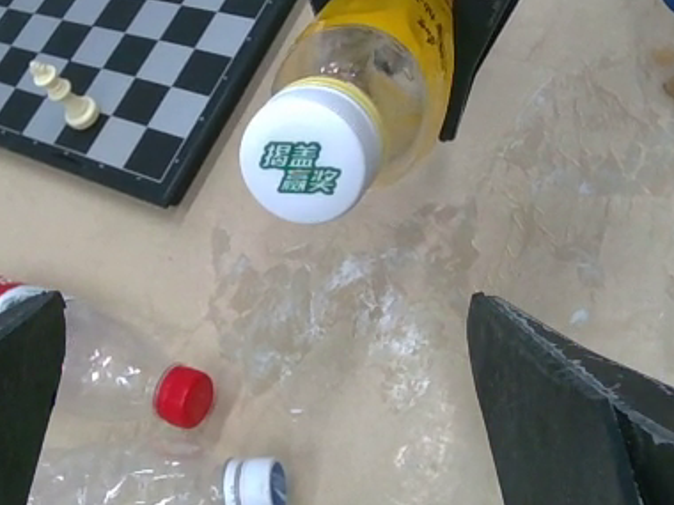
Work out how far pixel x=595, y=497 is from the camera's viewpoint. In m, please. Roughly 0.091m
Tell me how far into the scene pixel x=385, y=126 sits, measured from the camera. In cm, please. Roughly 16.8cm
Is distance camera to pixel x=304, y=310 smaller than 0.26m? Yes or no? No
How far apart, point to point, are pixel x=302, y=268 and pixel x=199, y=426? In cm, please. Roughly 11.0cm
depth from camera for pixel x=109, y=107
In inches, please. Roughly 19.6in
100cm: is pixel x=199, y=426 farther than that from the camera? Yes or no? No
